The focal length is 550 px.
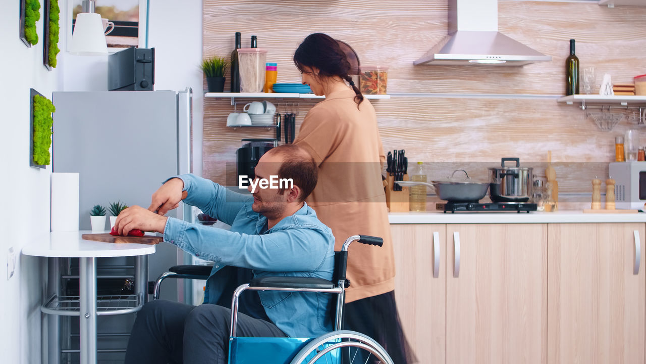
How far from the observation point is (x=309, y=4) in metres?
3.29

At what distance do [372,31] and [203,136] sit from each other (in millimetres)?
1198

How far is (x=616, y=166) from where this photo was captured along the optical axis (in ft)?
10.9

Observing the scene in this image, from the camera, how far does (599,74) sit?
11.2 feet

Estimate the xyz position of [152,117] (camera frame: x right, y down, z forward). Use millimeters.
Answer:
(-775, -294, 2484)

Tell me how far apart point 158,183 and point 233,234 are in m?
1.21

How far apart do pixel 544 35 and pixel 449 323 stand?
188 centimetres

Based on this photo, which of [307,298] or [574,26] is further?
[574,26]

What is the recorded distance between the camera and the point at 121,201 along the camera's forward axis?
2.46 metres

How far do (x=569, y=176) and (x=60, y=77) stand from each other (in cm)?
300

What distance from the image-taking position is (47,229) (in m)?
2.31

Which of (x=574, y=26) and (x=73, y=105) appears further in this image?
(x=574, y=26)

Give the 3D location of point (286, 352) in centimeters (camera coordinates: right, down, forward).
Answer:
(-9, 43, 137)

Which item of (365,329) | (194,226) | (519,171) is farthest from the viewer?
(519,171)

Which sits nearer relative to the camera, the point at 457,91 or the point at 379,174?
the point at 379,174

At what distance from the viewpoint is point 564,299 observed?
9.18ft

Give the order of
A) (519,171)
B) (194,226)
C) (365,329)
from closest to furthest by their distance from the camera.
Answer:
(194,226), (365,329), (519,171)

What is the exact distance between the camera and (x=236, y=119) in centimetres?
306

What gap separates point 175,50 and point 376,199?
187 centimetres

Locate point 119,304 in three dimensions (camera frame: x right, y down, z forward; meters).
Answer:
(-0.82, 0.49, 2.22)

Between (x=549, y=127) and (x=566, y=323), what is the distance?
4.05ft

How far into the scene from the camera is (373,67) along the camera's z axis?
3.23 metres

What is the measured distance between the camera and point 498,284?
110 inches
